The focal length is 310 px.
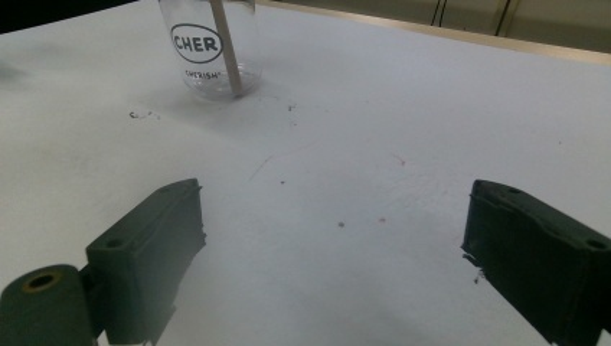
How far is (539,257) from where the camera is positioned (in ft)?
0.230

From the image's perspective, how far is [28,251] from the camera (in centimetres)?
16.0

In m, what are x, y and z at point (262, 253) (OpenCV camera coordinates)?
(-0.020, 0.039, 0.153)

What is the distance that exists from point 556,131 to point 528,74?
0.095 m

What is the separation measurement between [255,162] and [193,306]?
97 mm

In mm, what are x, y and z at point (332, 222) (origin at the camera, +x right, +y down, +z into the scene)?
(14, 26, 165)

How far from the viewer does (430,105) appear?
0.812 feet

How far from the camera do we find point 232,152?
0.214 m

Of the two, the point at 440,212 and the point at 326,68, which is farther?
the point at 326,68

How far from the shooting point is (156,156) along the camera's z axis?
21.4cm

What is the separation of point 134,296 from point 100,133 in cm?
22.3

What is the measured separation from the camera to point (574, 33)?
1.117 m

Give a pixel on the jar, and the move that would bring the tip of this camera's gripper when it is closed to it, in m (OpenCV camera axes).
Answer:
(216, 49), offset (-0.075, -0.098, 0.121)

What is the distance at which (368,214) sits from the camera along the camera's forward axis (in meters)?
0.168

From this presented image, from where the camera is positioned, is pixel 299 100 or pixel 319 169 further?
pixel 299 100

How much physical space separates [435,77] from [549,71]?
10.5 centimetres

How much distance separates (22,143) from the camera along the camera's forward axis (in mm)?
234

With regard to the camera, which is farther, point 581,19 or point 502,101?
point 581,19
